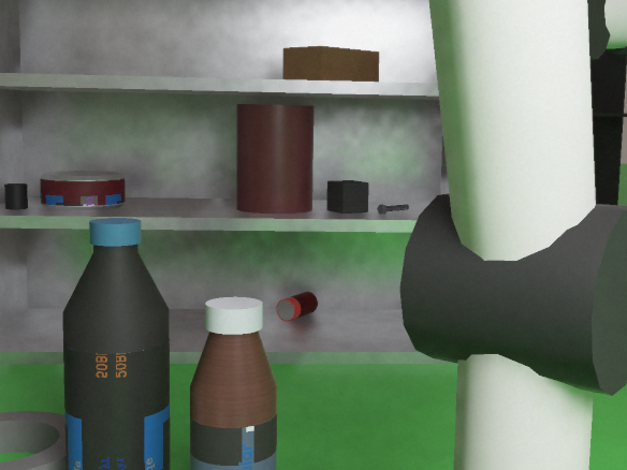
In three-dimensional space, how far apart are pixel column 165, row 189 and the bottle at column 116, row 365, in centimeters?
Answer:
52.8
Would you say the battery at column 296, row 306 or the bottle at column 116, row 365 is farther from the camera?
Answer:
battery
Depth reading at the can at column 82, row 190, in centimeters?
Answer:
85.7
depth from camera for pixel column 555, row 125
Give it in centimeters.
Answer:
27.6
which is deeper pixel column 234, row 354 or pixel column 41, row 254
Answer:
pixel column 41, row 254
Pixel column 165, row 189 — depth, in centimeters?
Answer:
100.1
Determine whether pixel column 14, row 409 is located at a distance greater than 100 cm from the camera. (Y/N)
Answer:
N
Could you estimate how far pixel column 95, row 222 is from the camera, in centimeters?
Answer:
50.2
